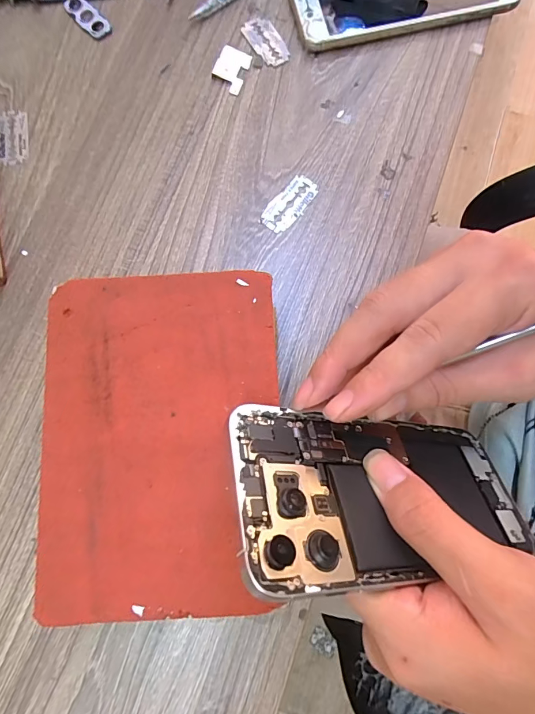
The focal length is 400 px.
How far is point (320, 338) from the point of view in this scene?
0.792 ft

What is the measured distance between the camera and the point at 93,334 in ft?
0.66

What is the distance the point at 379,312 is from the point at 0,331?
22.4cm

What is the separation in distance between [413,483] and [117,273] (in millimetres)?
206

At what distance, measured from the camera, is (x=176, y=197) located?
0.853 ft

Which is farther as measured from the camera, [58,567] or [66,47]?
[66,47]

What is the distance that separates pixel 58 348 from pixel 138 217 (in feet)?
0.35

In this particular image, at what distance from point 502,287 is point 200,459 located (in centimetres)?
15.2

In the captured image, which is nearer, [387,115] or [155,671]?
[155,671]

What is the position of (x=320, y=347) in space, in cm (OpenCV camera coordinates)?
(3.2, -0.6, 24.1)

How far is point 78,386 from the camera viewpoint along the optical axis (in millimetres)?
197

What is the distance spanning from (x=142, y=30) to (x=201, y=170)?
0.406 ft

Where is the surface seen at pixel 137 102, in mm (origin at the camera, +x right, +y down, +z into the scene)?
(-91, -177, 275)

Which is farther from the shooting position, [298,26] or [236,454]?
[298,26]

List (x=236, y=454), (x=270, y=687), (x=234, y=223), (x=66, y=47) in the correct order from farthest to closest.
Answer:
(x=66, y=47)
(x=234, y=223)
(x=270, y=687)
(x=236, y=454)

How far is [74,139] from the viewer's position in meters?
0.27

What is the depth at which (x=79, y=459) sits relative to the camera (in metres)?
0.19

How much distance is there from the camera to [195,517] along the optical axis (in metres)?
0.18

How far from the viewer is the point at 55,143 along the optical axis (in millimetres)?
269

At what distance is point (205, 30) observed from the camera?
0.28 m

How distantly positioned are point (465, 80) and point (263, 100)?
0.458 ft

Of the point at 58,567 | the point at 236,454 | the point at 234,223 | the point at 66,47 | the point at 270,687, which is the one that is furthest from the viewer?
the point at 66,47

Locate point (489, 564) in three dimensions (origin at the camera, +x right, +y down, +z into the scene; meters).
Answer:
(0.082, 0.077, 0.149)
